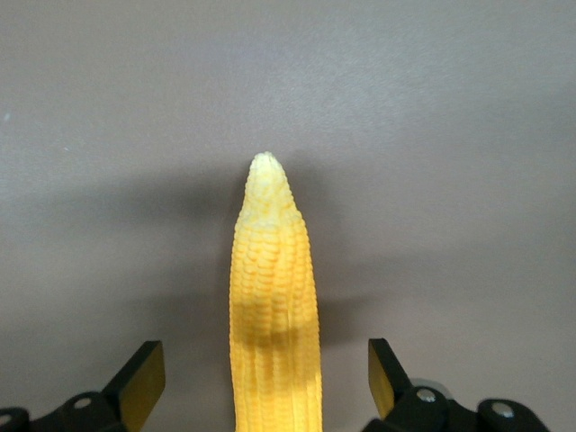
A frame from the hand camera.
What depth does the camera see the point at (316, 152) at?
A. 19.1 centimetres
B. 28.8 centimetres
A.
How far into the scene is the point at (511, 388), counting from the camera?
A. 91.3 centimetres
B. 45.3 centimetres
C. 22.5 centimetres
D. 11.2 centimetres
C.
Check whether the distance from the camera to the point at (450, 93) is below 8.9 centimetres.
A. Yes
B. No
B.
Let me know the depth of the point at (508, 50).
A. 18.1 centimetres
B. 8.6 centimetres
A.
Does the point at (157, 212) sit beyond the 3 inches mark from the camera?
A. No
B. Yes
B.
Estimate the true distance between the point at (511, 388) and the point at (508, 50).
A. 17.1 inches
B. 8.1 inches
B.
